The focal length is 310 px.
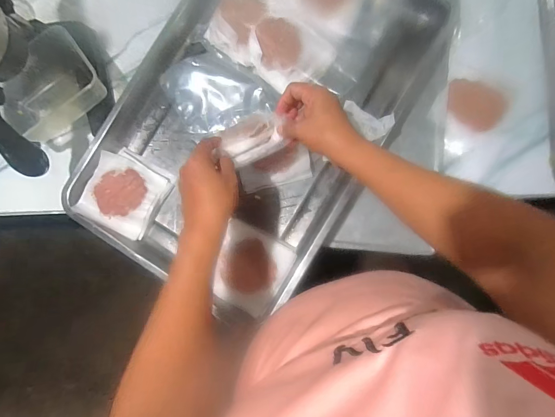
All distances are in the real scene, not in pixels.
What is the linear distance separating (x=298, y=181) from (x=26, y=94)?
1.629 ft

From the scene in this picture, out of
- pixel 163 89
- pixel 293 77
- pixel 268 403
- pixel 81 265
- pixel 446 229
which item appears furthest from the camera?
pixel 81 265

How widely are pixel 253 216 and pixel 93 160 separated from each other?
0.28m

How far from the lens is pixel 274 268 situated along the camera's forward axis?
0.48 m

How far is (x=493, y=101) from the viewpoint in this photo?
49.3 centimetres

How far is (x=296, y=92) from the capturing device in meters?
0.38

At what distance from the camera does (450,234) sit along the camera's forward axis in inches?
11.18

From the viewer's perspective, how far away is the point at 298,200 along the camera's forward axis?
0.50 meters

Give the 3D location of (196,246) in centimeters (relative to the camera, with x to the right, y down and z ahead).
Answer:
(-8.5, 4.0, 32.0)

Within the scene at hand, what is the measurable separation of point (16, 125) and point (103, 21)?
24.8 centimetres

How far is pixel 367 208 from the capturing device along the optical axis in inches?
18.94

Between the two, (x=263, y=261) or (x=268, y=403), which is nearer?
(x=268, y=403)

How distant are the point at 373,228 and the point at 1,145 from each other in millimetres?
536

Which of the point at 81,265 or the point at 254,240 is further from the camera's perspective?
the point at 81,265

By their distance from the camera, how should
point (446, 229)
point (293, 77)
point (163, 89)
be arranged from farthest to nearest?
point (163, 89) > point (293, 77) > point (446, 229)

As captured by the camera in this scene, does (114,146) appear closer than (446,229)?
No

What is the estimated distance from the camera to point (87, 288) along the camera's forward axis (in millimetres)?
1500

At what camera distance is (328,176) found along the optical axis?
1.628 ft

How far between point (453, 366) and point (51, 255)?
163.3 cm

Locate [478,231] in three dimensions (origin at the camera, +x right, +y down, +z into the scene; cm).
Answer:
(17.6, 2.0, 26.8)

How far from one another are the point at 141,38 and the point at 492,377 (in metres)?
0.68

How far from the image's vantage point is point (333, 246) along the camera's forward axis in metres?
0.49

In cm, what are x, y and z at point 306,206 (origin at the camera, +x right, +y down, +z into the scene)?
(4.7, -0.4, 49.8)
